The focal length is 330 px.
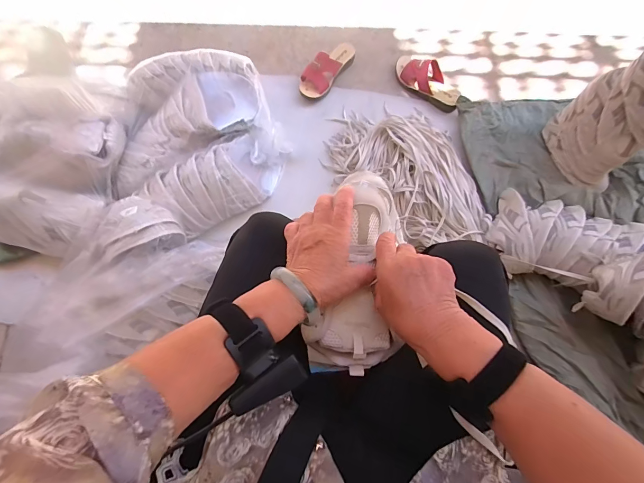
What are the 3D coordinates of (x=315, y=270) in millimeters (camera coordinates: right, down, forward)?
(-6, 29, 325)

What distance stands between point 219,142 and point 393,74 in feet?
1.980

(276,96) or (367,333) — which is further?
(276,96)

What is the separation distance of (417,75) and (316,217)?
32.55 inches

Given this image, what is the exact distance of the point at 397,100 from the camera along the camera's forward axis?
1.022m

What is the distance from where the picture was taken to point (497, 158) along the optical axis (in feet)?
2.989

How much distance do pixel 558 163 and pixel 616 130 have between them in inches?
6.18

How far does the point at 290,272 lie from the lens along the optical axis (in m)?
0.320

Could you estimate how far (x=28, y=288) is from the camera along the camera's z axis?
0.846 metres

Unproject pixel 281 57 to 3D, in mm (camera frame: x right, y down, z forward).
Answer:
(-129, -588, 1070)

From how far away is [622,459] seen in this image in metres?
0.209

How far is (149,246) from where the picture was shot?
664mm

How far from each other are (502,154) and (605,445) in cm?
88.6

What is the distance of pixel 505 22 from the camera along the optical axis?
1.152 metres

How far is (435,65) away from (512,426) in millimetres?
1006

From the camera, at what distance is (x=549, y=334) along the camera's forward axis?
2.552ft

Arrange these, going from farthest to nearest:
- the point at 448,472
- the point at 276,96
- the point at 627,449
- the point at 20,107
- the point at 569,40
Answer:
the point at 569,40
the point at 276,96
the point at 20,107
the point at 448,472
the point at 627,449

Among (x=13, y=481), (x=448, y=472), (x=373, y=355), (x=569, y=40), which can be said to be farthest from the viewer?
(x=569, y=40)

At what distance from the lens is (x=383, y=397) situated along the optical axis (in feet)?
1.323

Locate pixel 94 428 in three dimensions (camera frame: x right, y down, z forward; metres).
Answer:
(-0.140, 0.115, 0.206)

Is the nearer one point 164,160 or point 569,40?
point 164,160

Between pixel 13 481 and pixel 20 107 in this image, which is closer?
pixel 13 481

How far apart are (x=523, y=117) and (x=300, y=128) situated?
2.199ft
